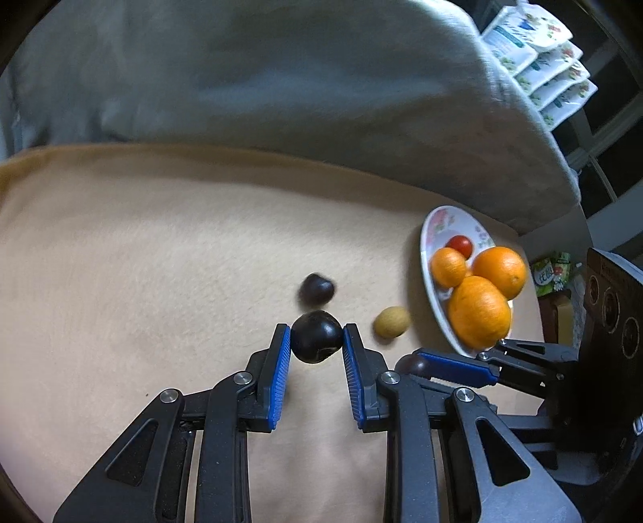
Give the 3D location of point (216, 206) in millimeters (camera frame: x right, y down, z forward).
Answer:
(-76, -46, 175)

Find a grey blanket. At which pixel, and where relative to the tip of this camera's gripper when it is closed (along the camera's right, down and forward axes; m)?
(281,81), offset (-0.022, -0.154, -0.005)

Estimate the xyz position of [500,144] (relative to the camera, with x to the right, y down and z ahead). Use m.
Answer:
(0.194, -0.129, 0.183)

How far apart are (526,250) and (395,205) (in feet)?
1.38

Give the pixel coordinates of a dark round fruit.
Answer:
(316, 342)

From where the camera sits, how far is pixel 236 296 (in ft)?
0.52

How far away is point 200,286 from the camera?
0.500 ft

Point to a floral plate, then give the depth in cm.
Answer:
(446,219), 24.8 cm

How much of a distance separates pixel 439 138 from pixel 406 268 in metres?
0.13

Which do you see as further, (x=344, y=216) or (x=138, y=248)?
(x=344, y=216)

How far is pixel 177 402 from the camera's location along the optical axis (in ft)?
0.21

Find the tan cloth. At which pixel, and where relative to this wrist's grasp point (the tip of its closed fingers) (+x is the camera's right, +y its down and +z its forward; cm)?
(141,262), offset (-12.0, -3.8, 0.9)

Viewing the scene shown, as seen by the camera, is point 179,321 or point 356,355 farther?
point 179,321

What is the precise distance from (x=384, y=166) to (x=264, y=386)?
0.20 metres

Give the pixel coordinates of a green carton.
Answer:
(553, 274)

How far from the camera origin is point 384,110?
0.486 ft

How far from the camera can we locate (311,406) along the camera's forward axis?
0.498 ft

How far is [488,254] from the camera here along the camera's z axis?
8.73 inches

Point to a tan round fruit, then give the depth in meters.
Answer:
[392, 322], 0.181 meters

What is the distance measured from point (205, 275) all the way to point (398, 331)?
148mm

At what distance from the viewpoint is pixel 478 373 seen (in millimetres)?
118

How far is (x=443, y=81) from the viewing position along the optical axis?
0.409 feet

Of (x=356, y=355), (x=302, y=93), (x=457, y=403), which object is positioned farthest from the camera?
(x=302, y=93)
